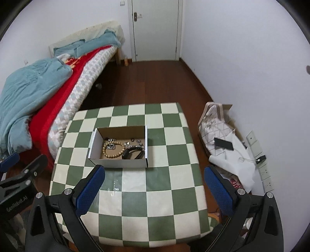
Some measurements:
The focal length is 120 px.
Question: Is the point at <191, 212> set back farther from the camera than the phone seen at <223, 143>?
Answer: no

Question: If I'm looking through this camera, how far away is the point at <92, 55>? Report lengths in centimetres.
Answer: 108.6 cm.

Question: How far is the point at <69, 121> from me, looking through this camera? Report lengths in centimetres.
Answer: 49.2 cm, roughly.

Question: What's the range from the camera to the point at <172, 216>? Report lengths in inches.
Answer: About 10.8 in from the camera.

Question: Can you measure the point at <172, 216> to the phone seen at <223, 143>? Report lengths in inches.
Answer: Close to 23.2 in.

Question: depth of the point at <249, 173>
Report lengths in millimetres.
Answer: Roughly 495 mm.

